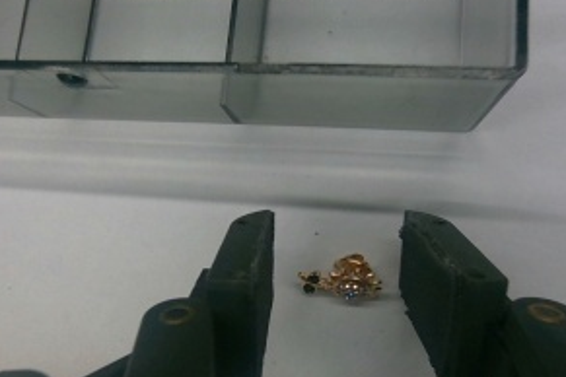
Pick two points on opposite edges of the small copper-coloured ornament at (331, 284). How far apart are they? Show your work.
True span ≈ 2.0 cm
Edge pixels: (305, 292), (374, 272)
Span in pixels = √((374 − 305)² + (292 − 272)²) = 72 px
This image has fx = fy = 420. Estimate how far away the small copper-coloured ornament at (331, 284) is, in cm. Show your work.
Distance from the camera = focal length × true span ÷ span in pixels = 420 × 2.0 ÷ 72 = 11.7 cm
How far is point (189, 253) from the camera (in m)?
0.125
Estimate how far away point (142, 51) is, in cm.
13.5
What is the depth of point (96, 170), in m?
0.133
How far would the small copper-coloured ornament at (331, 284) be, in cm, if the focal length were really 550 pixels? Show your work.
Distance from the camera = focal length × true span ÷ span in pixels = 550 × 2.0 ÷ 72 = 15.3 cm
